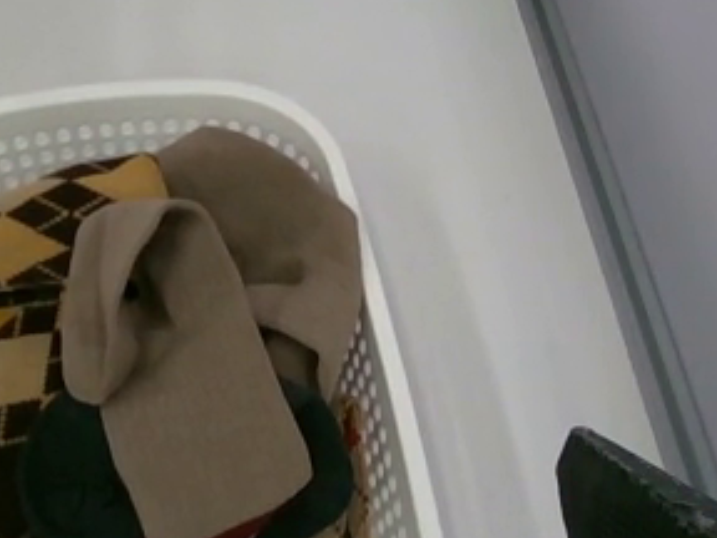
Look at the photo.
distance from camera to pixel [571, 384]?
Its depth is about 540 millimeters.
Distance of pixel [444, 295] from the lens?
Pixel [444, 295] sits about 567 millimeters away.
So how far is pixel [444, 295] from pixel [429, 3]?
Approximately 251 millimeters.
